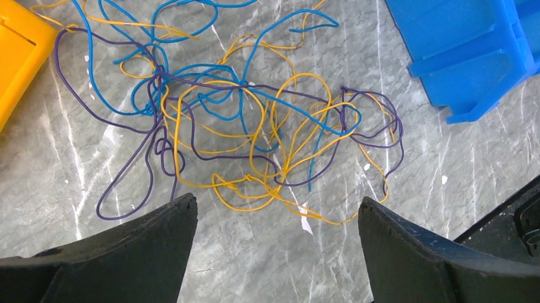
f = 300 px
Does the blue bin at (483, 44) appear on the left or right relative to the tool tip? -> Right.
fingertips to the blue bin at (483, 44), forward component along the gripper's pointing direction only? -> Roughly 5.8 inches.
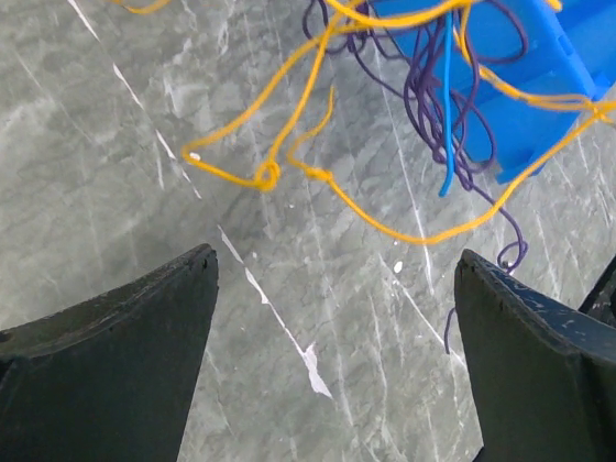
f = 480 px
Does the blue bin at (584, 39) appear on the left or right relative to the tool tip? -> Right.
fingertips to the blue bin at (584, 39), forward component along the gripper's pointing direction only? -> Roughly 10.3 inches.
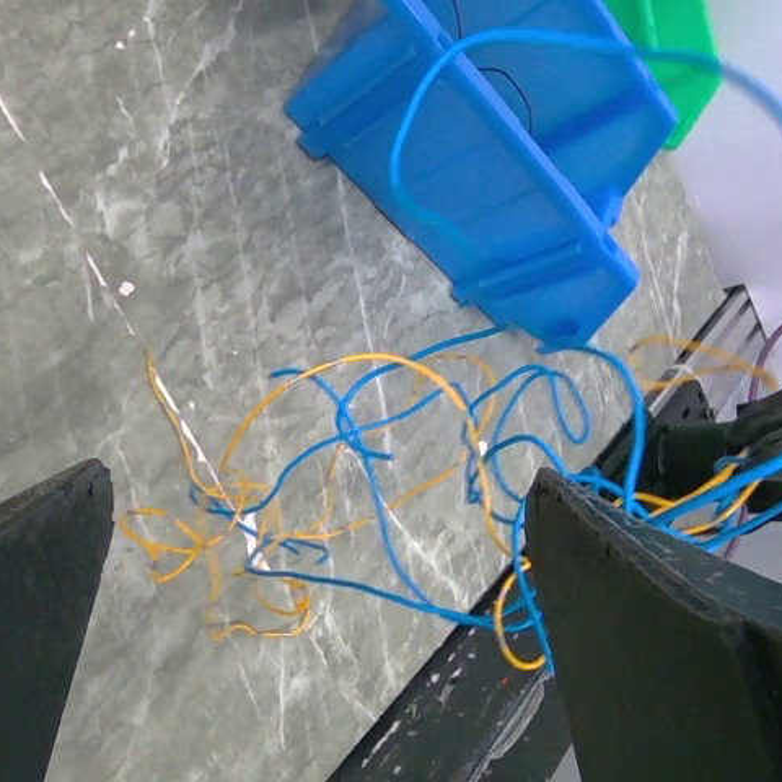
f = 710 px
Does the blue bin at (523, 196) appear on the left or right relative to the tool tip? -> Right.
fingertips to the blue bin at (523, 196), forward component along the gripper's pointing direction only? -> Roughly 9.2 inches.
